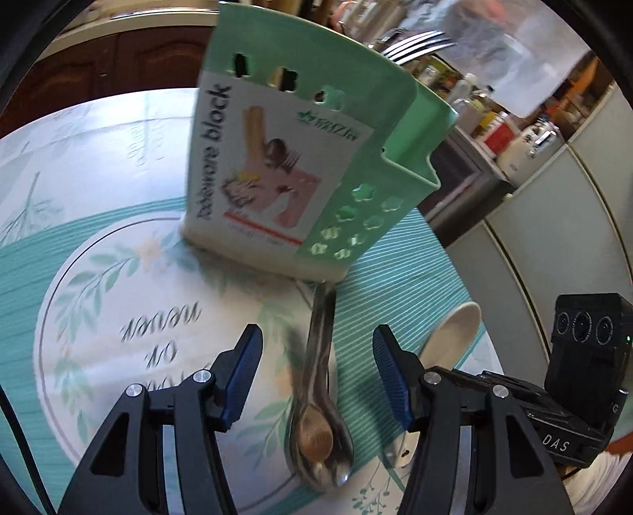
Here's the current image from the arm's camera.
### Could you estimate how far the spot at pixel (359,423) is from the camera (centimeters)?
around 13.6cm

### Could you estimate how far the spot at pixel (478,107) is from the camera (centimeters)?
around 51.6cm

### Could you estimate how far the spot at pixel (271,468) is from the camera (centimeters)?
around 10.1cm

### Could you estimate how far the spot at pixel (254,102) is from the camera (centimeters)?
around 7.2cm

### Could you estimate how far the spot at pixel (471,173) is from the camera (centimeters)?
around 47.9cm

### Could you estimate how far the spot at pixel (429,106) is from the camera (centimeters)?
around 11.3cm

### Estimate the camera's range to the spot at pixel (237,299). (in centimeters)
around 14.6cm

